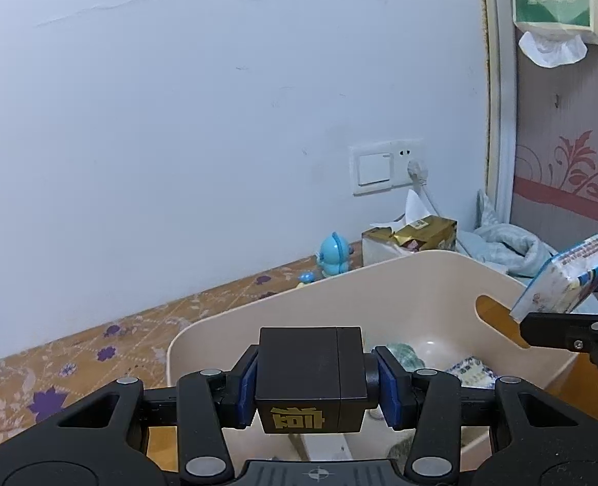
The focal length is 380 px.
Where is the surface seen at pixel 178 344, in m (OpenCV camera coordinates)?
(-0.098, 0.080, 0.290)

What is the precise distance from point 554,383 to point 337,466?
0.23 meters

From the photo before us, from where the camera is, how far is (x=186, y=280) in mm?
583

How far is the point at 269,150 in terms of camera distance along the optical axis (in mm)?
581

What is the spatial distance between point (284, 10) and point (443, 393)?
0.58m

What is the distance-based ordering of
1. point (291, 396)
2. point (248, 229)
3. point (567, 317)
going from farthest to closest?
point (248, 229) > point (567, 317) > point (291, 396)

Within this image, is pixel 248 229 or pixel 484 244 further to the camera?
pixel 484 244

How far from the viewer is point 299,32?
53.5cm

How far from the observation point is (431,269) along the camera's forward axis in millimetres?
388

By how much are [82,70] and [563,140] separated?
2.882 ft

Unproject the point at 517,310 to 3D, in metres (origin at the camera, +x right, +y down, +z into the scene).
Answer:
(0.117, 0.035, 0.180)

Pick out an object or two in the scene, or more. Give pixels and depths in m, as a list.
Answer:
- gold tissue box (411, 235): 0.546 m
- small black box (311, 379): 0.121 m
- floral cloth (64, 369): 0.436 m
- tissue pack (565, 282): 0.152 m
- beige plastic bin (238, 333): 0.328 m

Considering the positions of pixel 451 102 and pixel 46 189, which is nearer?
pixel 46 189

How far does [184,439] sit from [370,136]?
0.65m

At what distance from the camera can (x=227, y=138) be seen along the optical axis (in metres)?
0.55

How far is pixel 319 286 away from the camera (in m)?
0.35

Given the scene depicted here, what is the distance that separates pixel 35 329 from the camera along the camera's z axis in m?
0.48

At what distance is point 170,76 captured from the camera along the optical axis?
0.47 m
